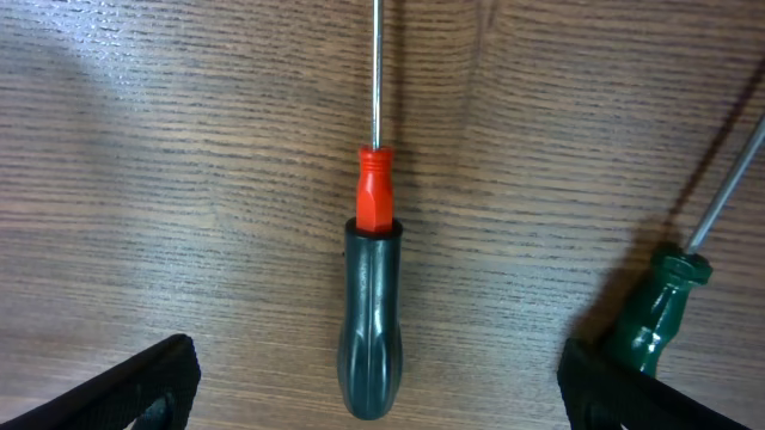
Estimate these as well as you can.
Operator: Specify the displacement of the fingertips to the thin shaft at (x=736, y=171), resolved along the gripper's left-right, up-down and forward-back axes. Round it.
Robot: Right by 0.11 m / up by 0.03 m / forward by 0.04 m
